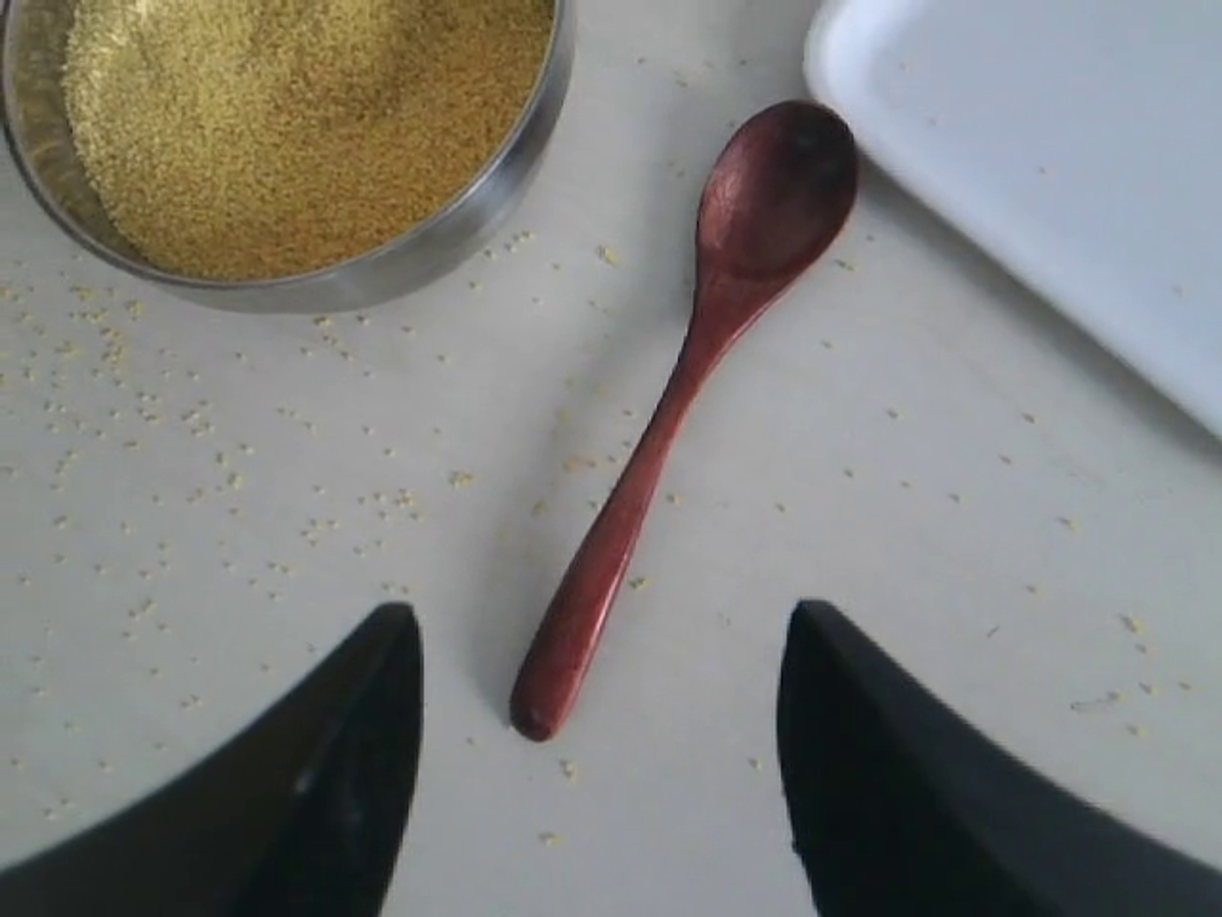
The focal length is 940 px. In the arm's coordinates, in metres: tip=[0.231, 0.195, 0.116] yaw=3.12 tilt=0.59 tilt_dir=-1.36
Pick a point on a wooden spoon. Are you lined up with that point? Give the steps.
Wooden spoon: at (778, 195)
Spot straight below the gripper: (668, 648)
Gap right in the picture ≈ 0.029 m
Gap up in the picture ≈ 0.121 m
Picture right, in the arm's axes = (cos(yaw), sin(yaw)) = (cos(3.12), sin(3.12)) = (-1.000, 0.022)
Picture up, in the arm's axes = (-sin(yaw), cos(yaw)) = (-0.022, -1.000)
Move = gap right × picture right + gap up × picture up = 0.029 × (-1.000, 0.022) + 0.121 × (-0.022, -1.000) = (-0.032, -0.120) m
Goal = tip + move = (0.231, 0.195) + (-0.032, -0.120) = (0.199, 0.075) m
Length of the move = √((-0.032)² + (-0.120)²) = 0.124 m
Lined up (within 0.02 m)? 0.124 ≥ 0.02, so no
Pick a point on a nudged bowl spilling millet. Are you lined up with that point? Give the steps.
Nudged bowl spilling millet: at (260, 138)
Spot straight below the gripper: (668, 648)
Gap right in the picture ≈ -0.103 m
Gap up in the picture ≈ 0.126 m
Picture right, in the arm's axes = (cos(yaw), sin(yaw)) = (cos(3.12), sin(3.12)) = (-1.000, 0.022)
Picture up, in the arm's axes = (-sin(yaw), cos(yaw)) = (-0.022, -1.000)
Move = gap right × picture right + gap up × picture up = -0.103 × (-1.000, 0.022) + 0.126 × (-0.022, -1.000) = (0.100, -0.128) m
Goal = tip + move = (0.231, 0.195) + (0.100, -0.128) = (0.331, 0.067) m
Length of the move = √(0.100² + (-0.128)²) = 0.162 m
Lined up (within 0.02 m)? 0.162 ≥ 0.02, so no
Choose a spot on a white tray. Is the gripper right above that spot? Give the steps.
White tray: at (1054, 125)
Spot straight below the gripper: (668, 648)
Gap right in the picture ≈ 0.105 m
Gap up in the picture ≈ 0.142 m
Picture right, in the arm's axes = (cos(yaw), sin(yaw)) = (cos(3.12), sin(3.12)) = (-1.000, 0.022)
Picture up, in the arm's axes = (-sin(yaw), cos(yaw)) = (-0.022, -1.000)
Move = gap right × picture right + gap up × picture up = 0.105 × (-1.000, 0.022) + 0.142 × (-0.022, -1.000) = (-0.108, -0.140) m
Goal = tip + move = (0.231, 0.195) + (-0.108, -0.140) = (0.123, 0.055) m
Length of the move = √((-0.108)² + (-0.140)²) = 0.177 m
Lined up (within 0.02 m)? 0.177 ≥ 0.02, so no
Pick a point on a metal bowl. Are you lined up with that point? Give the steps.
Metal bowl: at (430, 249)
Spot straight below the gripper: (668, 648)
Gap right in the picture ≈ -0.053 m
Gap up in the picture ≈ 0.089 m
Picture right, in the arm's axes = (cos(yaw), sin(yaw)) = (cos(3.12), sin(3.12)) = (-1.000, 0.022)
Picture up, in the arm's axes = (-sin(yaw), cos(yaw)) = (-0.022, -1.000)
Move = gap right × picture right + gap up × picture up = -0.053 × (-1.000, 0.022) + 0.089 × (-0.022, -1.000) = (0.051, -0.090) m
Goal = tip + move = (0.231, 0.195) + (0.051, -0.090) = (0.282, 0.105) m
Length of the move = √(0.051² + (-0.090)²) = 0.103 m
Lined up (within 0.02 m)? 0.103 ≥ 0.02, so no
